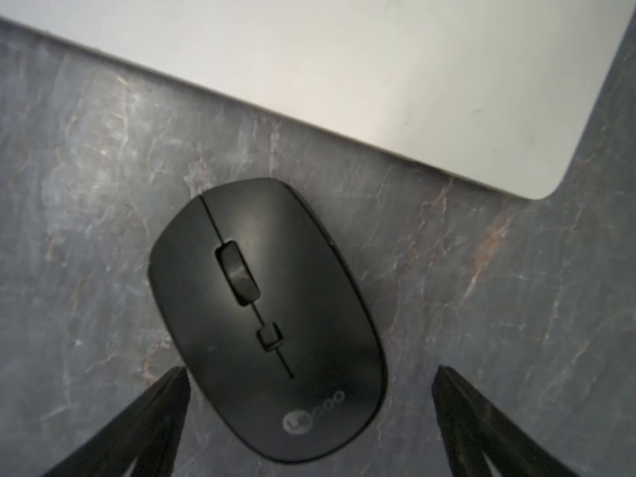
**Question:** From the viewpoint of this shot, is point (206, 404) under 0.074 m away?
**Answer:** No

**Question:** From the viewpoint of this shot, is point (578, 225) under 0.3 m away?
**Answer:** Yes

**Question:** From the viewpoint of this shot, is point (449, 85) under 0.15 m away?
**Answer:** Yes

**Question:** From the viewpoint of this shot, is point (261, 138) under 0.069 m away?
**Answer:** No

**Question:** From the viewpoint of this shot, is point (530, 407) under 0.36 m away?
**Answer:** Yes

